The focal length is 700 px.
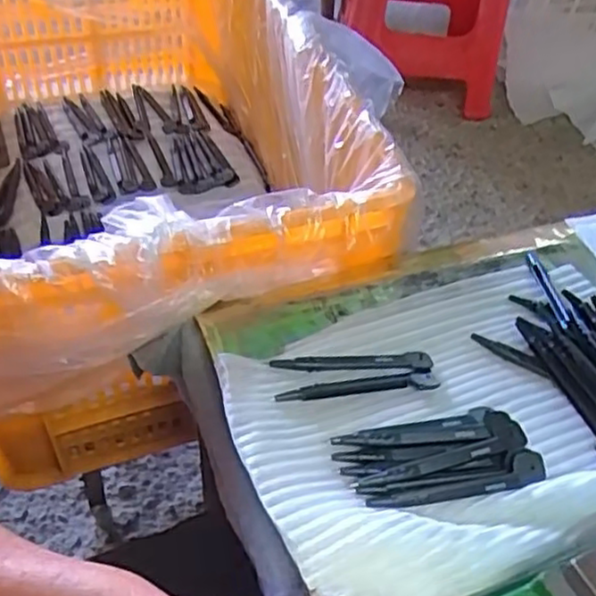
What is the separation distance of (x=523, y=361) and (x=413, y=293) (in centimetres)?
8.2

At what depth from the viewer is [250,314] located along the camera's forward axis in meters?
0.45

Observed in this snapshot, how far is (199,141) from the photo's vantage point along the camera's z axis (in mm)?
777

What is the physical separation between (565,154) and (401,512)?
1.22m

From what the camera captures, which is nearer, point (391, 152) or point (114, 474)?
point (391, 152)

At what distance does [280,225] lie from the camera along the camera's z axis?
45.2 centimetres

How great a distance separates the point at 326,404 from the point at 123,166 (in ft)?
1.42

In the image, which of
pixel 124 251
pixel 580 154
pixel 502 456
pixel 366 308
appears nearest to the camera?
pixel 502 456

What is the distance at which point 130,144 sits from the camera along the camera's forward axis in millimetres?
743

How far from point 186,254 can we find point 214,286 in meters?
0.03

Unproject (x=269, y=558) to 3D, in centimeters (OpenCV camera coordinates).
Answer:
(-1.5, 13.2, 36.1)

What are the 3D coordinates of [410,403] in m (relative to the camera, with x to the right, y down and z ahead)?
(0.065, 0.061, 0.411)

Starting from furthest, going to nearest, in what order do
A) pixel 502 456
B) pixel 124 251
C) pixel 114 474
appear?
pixel 114 474
pixel 124 251
pixel 502 456

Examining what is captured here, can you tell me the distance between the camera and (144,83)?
80.5 centimetres

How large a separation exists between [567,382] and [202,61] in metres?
0.56

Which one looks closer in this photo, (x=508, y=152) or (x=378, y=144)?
(x=378, y=144)

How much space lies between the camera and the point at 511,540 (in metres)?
0.35

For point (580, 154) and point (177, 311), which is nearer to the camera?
point (177, 311)

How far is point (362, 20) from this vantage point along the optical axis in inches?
50.18

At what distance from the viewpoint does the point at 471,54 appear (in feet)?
4.22

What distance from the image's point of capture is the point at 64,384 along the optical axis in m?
0.47

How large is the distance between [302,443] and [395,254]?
0.600 ft

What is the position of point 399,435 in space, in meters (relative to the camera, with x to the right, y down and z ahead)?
(0.055, 0.075, 0.384)
